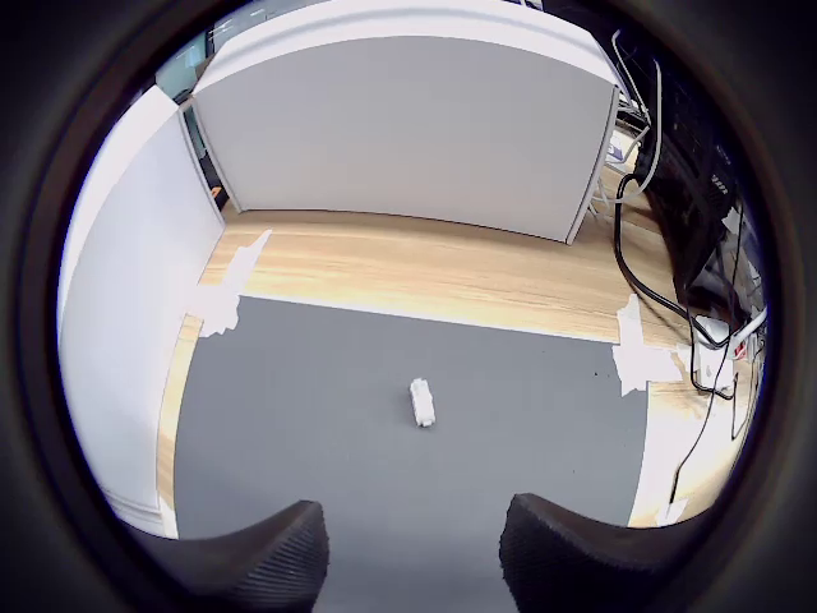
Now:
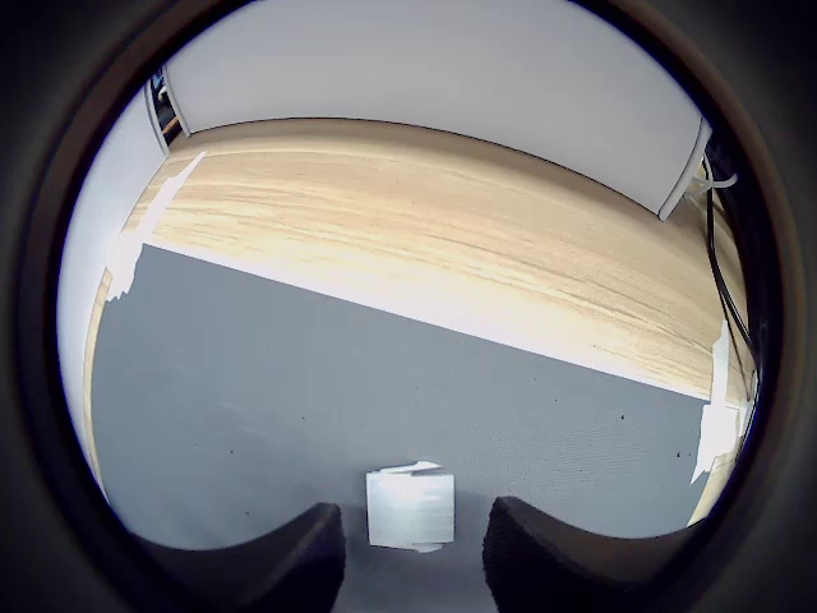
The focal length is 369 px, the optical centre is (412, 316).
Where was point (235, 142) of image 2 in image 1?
[294, 225]
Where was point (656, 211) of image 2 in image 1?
[564, 239]
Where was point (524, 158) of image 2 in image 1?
[478, 229]
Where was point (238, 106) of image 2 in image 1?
[290, 197]
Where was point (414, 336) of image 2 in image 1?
[436, 327]
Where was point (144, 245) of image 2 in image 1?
[241, 296]
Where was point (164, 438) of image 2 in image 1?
[293, 409]
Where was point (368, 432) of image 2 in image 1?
[422, 371]
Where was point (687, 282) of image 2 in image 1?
[589, 278]
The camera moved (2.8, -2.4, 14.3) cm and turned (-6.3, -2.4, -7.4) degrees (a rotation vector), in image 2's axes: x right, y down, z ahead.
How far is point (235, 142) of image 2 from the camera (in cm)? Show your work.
Match in image 1: (294, 225)
Lens distortion: too large to triangulate
Depth ≈ 17.0 cm
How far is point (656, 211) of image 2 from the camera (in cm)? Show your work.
Match in image 1: (564, 239)
Lens distortion: too large to triangulate
Depth ≈ 13.2 cm
